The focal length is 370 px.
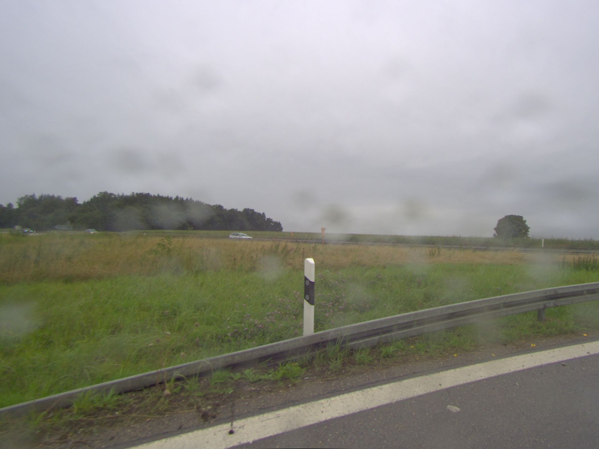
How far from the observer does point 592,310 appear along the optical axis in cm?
605

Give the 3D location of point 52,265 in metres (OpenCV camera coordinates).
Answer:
(-6.11, 0.97, 9.29)

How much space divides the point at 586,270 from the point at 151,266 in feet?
44.9

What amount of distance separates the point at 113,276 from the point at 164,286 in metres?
1.62

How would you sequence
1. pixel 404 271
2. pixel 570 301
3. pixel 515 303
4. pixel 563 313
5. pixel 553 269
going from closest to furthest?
pixel 515 303 < pixel 563 313 < pixel 570 301 < pixel 404 271 < pixel 553 269

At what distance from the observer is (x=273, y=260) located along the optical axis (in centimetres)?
1289

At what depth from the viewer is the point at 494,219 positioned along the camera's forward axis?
77.3 m

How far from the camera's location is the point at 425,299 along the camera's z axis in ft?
23.7

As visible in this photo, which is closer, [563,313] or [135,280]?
[563,313]

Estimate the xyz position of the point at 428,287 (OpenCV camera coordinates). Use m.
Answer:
(2.65, 1.24, 7.46)

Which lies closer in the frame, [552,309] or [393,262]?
[552,309]

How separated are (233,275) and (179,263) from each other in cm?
198

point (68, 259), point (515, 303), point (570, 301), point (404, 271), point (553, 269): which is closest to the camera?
point (515, 303)

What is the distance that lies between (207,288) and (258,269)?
10.8 feet

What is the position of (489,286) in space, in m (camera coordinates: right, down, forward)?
(4.21, 1.31, 8.05)

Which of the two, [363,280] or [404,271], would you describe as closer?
[363,280]

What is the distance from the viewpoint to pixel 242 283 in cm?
814

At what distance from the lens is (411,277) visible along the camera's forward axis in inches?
360

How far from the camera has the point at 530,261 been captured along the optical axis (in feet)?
42.7

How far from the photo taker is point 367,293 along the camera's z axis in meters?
6.96

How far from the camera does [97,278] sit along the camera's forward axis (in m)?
9.12

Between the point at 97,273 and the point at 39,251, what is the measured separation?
268cm

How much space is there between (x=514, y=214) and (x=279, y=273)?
78819 millimetres
